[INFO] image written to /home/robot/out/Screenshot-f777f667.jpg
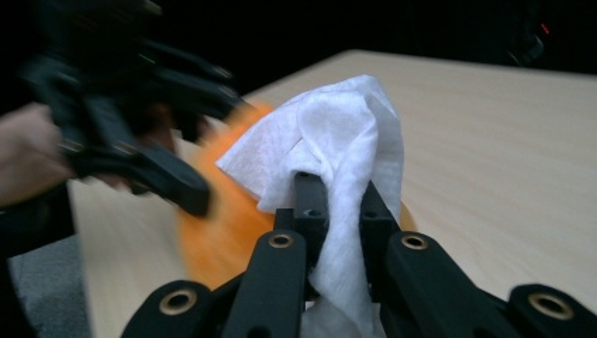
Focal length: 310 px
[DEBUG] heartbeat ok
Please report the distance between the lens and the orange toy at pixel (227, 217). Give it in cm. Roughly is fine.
12 cm.
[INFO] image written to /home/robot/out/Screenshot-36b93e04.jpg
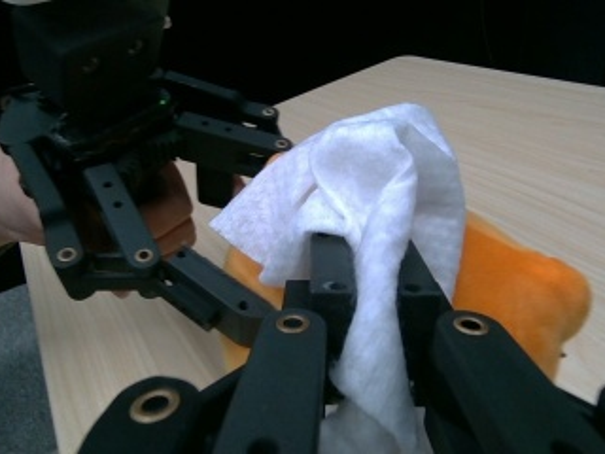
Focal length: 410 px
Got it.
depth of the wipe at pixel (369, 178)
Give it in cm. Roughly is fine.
9 cm.
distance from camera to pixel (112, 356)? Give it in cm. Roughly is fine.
27 cm.
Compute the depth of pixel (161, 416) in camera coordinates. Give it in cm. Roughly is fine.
5 cm.
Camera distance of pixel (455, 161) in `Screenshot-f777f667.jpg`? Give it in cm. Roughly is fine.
31 cm.
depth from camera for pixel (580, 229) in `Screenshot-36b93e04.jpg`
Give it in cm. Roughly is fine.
28 cm.
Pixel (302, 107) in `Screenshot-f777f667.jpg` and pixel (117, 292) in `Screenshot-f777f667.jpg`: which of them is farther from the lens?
Pixel (117, 292) in `Screenshot-f777f667.jpg`.
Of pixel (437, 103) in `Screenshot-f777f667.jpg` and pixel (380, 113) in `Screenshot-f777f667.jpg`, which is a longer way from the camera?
Pixel (437, 103) in `Screenshot-f777f667.jpg`.
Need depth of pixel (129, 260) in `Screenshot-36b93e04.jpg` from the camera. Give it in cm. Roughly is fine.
13 cm.
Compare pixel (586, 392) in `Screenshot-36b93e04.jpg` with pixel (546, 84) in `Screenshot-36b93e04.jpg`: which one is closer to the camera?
Pixel (586, 392) in `Screenshot-36b93e04.jpg`.
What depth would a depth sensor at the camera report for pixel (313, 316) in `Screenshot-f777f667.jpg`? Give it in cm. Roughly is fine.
7 cm.
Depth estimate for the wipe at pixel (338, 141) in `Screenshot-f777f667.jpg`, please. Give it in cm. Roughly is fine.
9 cm.
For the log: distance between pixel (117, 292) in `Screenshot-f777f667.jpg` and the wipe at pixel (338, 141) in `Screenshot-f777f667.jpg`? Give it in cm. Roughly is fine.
26 cm.
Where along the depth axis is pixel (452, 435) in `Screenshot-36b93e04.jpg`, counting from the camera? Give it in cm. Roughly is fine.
6 cm.
